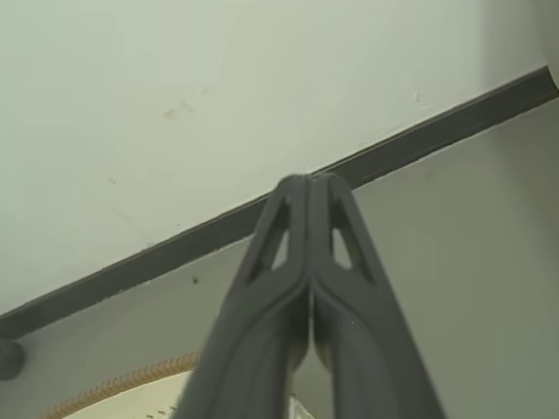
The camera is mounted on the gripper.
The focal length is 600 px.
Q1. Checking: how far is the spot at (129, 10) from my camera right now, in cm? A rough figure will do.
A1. approximately 55 centimetres

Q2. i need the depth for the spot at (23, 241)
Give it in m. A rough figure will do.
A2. approximately 0.76 metres

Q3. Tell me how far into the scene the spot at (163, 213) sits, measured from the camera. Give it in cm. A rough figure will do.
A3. approximately 74 centimetres

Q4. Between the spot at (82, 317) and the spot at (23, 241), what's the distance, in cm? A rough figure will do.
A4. approximately 14 centimetres

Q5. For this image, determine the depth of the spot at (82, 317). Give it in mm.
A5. approximately 842 millimetres

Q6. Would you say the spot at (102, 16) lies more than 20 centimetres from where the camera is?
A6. yes

